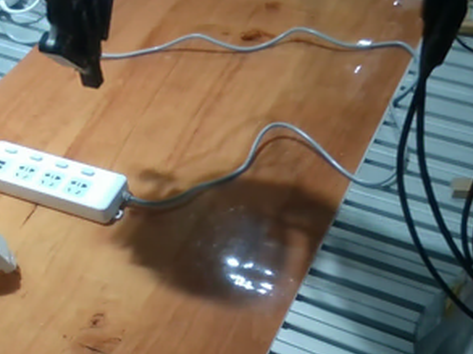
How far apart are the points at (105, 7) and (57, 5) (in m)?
0.091
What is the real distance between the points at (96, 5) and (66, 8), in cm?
4.4
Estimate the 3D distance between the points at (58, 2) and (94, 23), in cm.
6.6
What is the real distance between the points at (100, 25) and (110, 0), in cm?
3.6
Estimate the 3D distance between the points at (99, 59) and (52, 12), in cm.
9.5
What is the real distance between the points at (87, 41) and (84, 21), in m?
0.025
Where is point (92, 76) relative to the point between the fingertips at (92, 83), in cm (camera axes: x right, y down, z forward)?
0.3, -0.3, -2.3
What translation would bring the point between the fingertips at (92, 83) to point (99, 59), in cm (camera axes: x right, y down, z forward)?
1.0, -2.3, -2.2
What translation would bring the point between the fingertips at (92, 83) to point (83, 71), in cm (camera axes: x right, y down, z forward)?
-0.6, -0.6, -3.2
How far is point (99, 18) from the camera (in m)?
0.796
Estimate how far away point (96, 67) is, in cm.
83.8
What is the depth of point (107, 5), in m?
0.815
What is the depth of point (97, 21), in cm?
79.4
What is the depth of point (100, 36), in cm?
81.8
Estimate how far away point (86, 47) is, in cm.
78.9
